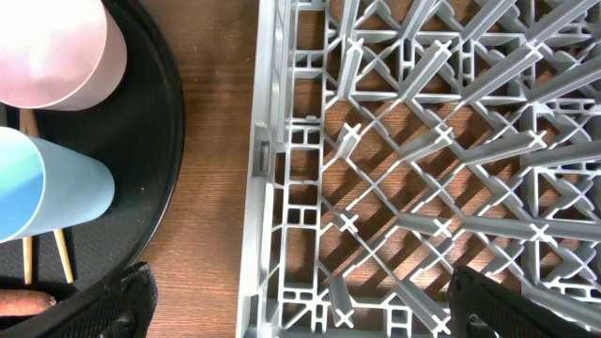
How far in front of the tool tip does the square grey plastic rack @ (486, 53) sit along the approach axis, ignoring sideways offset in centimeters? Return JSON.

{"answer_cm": 20.7}

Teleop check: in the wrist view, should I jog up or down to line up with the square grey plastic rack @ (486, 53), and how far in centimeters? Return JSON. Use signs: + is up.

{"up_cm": 5.3}

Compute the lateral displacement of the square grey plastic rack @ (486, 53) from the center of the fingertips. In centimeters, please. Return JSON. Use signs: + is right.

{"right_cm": 16.2}

